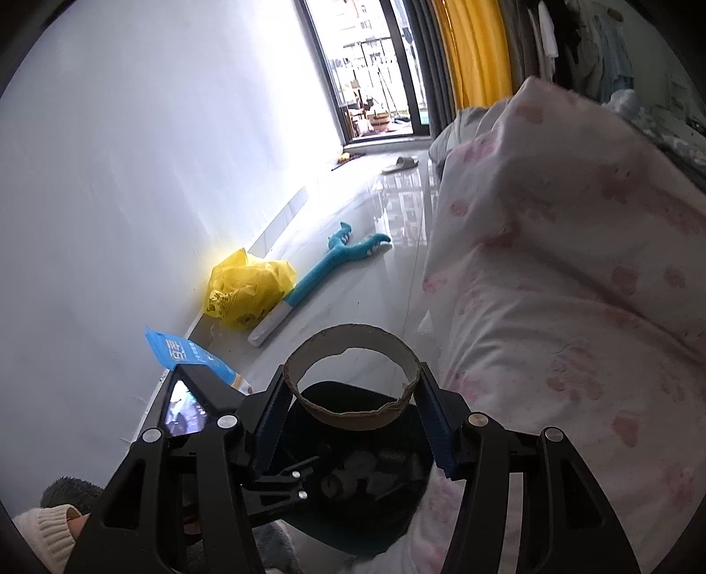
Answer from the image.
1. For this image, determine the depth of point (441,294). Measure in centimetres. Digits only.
35.0
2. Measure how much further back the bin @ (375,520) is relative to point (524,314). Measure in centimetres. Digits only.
20.3
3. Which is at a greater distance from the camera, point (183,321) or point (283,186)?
point (283,186)
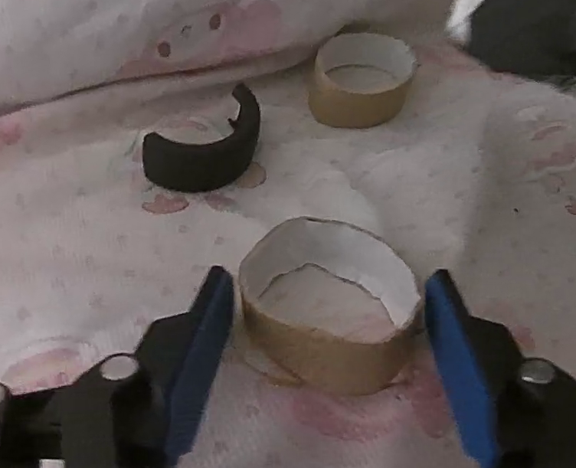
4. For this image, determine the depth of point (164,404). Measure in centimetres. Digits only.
7.7
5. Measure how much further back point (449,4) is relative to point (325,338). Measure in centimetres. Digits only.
10.2
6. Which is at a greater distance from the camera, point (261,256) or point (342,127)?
point (342,127)
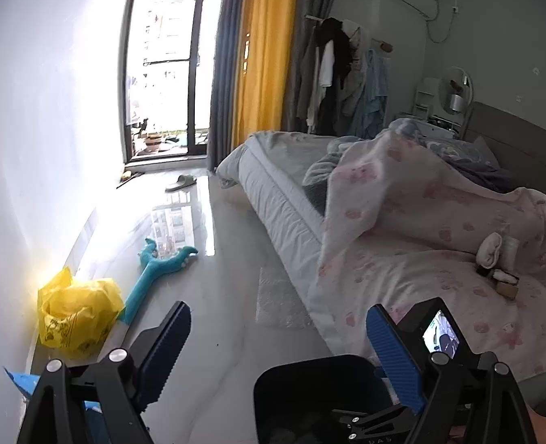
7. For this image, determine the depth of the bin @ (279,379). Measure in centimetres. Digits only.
35.6
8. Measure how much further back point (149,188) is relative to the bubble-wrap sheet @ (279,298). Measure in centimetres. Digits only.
75.2
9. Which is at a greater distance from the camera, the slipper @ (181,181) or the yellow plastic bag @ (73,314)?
slipper
